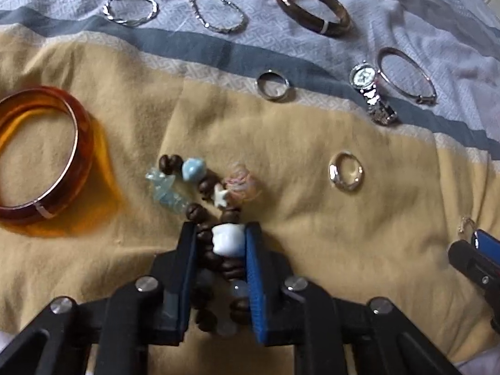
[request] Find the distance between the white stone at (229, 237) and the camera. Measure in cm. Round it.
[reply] 11 centimetres
